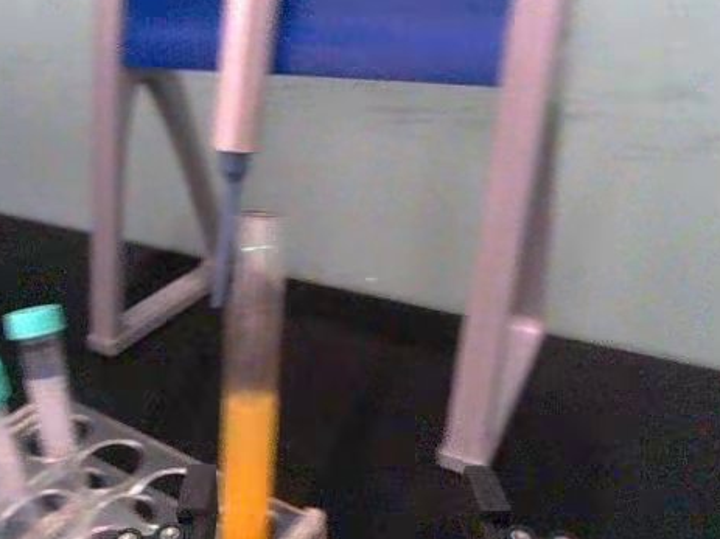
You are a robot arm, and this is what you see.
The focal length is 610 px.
Pick the farther one: the point at (397, 337) or the point at (13, 62).
point at (13, 62)
Pick the farther one: the point at (658, 281) or the point at (296, 48).
point at (658, 281)
Pick the farther one: the point at (527, 295) or the point at (227, 64).
point at (527, 295)
What is the depth value of the point at (579, 157), in centimetres? Leave out the unit.
42.9
How far from the point at (527, 295) is the point at (579, 157), in centimetres? Leave out the unit.
10.1
